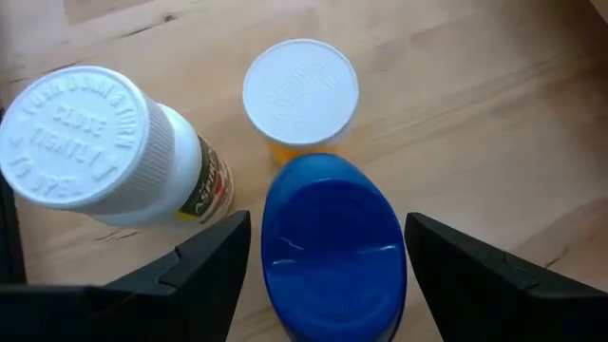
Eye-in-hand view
1. Sideways move to line up with the white bottle, please.
Left: 6.5 cm
2. Tell me the sideways distance I'd have to cover to line up with the blue cap.
Left: 0.2 cm
3. Am I supposed to move up or down in my camera frame to point at the white bottle?
Up
